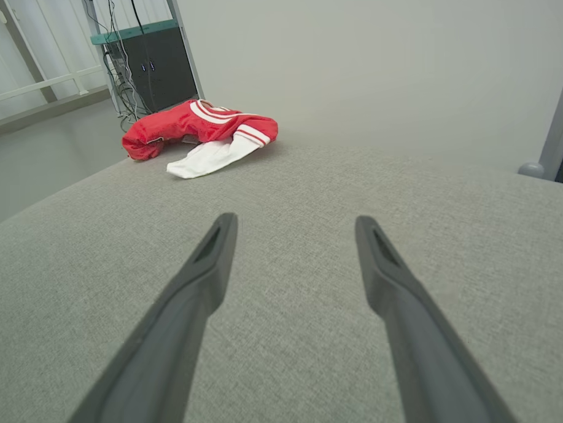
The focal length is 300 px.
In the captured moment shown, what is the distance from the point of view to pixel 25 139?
2.137m

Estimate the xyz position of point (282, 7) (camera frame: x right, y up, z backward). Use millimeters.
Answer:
(1, 484, -701)

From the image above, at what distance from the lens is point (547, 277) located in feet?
0.612

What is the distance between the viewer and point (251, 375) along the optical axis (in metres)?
0.171

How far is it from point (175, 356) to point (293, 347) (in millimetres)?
130

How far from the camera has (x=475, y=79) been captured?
50.9 cm

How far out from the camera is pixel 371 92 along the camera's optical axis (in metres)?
0.657

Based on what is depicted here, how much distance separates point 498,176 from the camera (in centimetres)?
30.5

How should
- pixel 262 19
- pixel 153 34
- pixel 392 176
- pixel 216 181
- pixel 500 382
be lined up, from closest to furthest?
pixel 500 382 < pixel 392 176 < pixel 216 181 < pixel 262 19 < pixel 153 34

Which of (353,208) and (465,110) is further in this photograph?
(465,110)

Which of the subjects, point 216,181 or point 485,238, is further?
point 216,181

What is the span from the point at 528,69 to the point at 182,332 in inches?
24.66

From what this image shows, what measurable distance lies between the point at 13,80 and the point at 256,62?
8.632ft

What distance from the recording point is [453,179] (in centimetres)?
30.8

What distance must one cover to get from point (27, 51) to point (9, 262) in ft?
9.886

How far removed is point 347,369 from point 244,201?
197mm

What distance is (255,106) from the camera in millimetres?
944

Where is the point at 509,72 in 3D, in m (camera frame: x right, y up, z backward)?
(0.383, 0.233, -0.469)

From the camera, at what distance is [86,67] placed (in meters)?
2.594

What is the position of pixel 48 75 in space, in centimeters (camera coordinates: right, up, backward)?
(-197.3, 114.6, -256.7)

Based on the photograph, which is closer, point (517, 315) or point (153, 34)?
point (517, 315)

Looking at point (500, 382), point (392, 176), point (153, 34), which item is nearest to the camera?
point (500, 382)

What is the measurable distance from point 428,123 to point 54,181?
214.5cm
